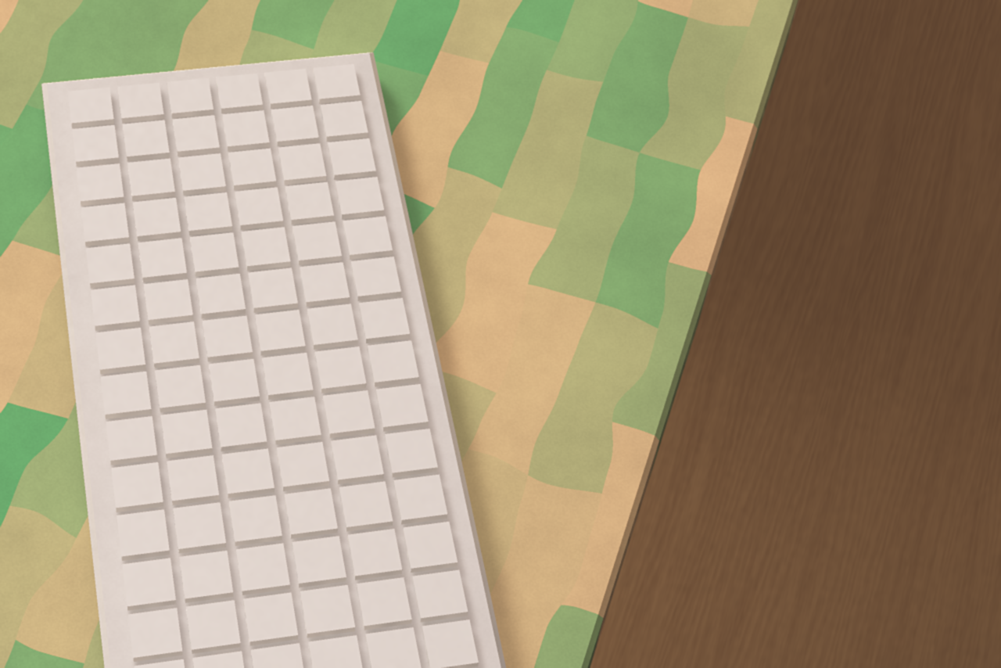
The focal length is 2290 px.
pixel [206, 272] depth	32.9 inches
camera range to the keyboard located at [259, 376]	32.0 inches
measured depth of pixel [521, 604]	30.9 inches
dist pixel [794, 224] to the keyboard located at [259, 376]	41.4 inches
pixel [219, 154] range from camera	34.1 inches
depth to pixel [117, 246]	33.0 inches
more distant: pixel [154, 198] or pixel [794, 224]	Pixel [794, 224]
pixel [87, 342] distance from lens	32.1 inches
